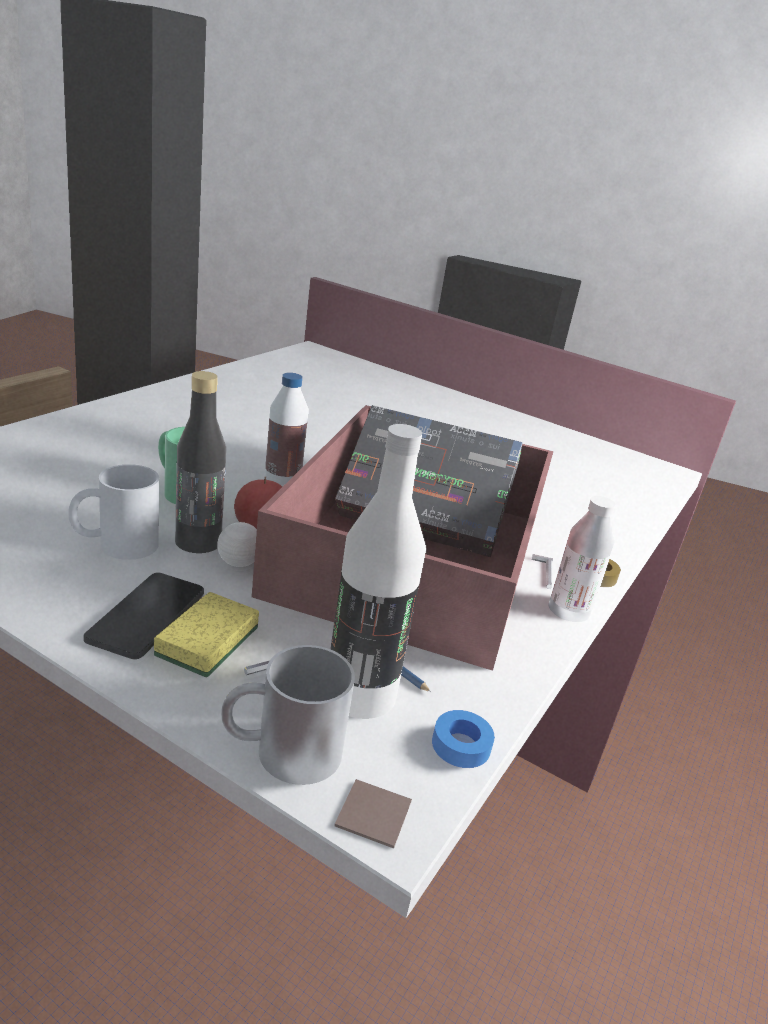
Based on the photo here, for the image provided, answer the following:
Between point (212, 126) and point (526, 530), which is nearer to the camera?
point (526, 530)

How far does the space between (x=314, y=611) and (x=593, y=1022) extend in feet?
3.481

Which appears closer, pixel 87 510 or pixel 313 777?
pixel 313 777

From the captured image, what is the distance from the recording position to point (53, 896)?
1.493 meters

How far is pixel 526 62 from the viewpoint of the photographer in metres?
3.335

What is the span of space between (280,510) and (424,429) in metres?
0.294

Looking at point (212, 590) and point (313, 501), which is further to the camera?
point (313, 501)

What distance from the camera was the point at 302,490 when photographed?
1011 mm

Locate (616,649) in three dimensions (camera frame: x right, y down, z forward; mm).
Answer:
(516, 305, 1743)

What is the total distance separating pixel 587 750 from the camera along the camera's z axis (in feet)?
6.158

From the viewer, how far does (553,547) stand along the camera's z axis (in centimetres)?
117.0

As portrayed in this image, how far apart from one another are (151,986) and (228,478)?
91.2cm

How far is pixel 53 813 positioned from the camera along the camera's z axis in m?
1.652

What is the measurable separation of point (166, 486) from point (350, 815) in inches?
23.58

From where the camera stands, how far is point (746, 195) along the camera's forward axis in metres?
3.293

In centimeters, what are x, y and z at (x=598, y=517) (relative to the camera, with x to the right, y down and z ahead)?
(25.9, 0.7, 95.0)

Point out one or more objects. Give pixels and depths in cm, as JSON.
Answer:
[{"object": "mug", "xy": [296, 725], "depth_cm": 67.8}, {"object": "tile", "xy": [373, 813], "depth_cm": 69.0}]

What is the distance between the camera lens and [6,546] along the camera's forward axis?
0.970 meters
